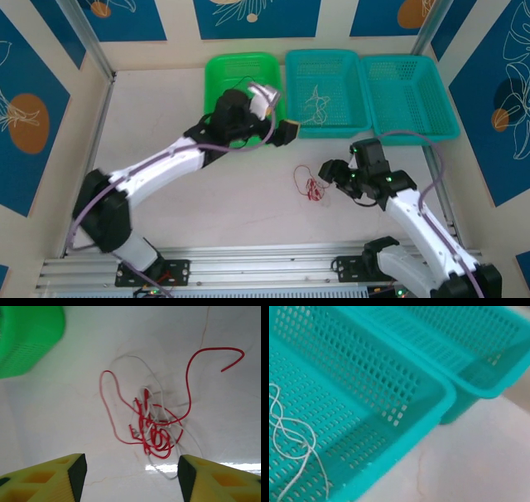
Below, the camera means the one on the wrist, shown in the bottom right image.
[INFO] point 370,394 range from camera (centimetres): 45.7
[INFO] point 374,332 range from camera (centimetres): 42.8
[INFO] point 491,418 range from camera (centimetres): 54.1
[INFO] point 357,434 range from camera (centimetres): 43.5
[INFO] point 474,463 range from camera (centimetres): 46.5
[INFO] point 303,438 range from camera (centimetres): 40.5
